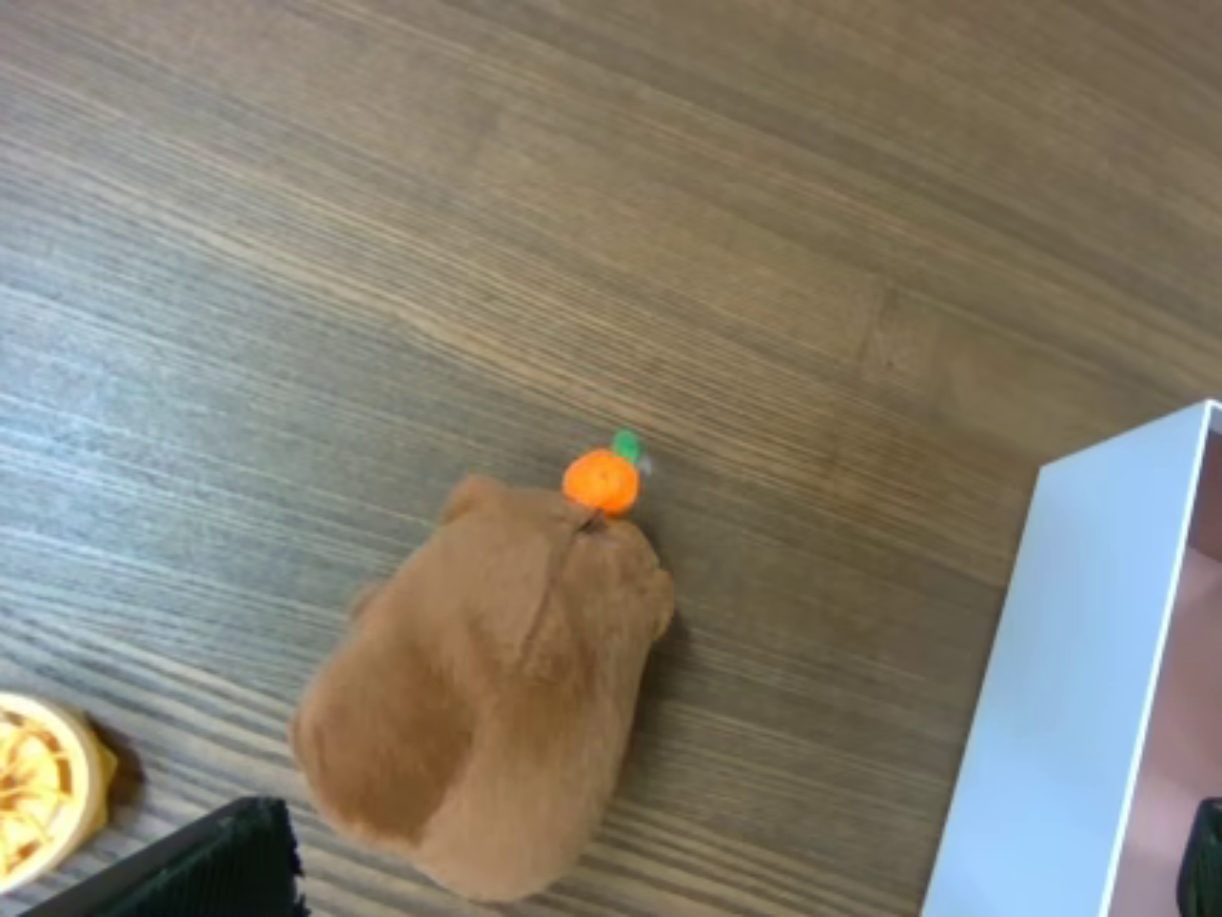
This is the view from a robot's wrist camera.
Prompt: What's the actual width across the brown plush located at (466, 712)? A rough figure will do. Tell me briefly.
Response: The real-world width of the brown plush located at (466, 712) is close to 8 cm.

